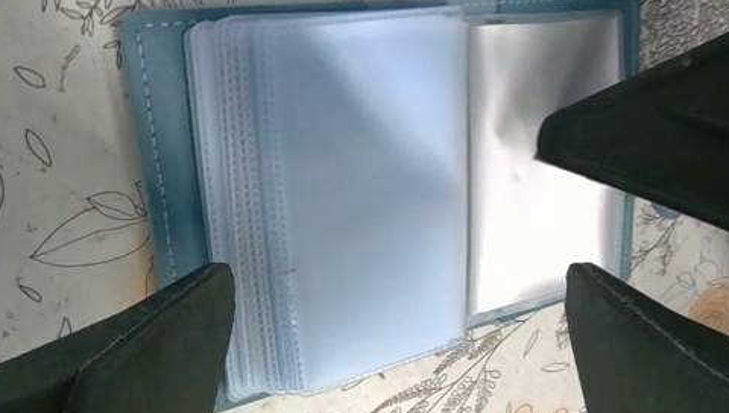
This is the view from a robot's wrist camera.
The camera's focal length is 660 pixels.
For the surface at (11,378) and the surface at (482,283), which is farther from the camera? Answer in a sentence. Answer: The farther one is the surface at (482,283).
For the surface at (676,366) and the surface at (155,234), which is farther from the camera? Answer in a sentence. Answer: The farther one is the surface at (155,234).
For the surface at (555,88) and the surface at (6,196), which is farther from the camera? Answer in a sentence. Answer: The farther one is the surface at (555,88).
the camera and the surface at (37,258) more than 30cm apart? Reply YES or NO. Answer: NO.
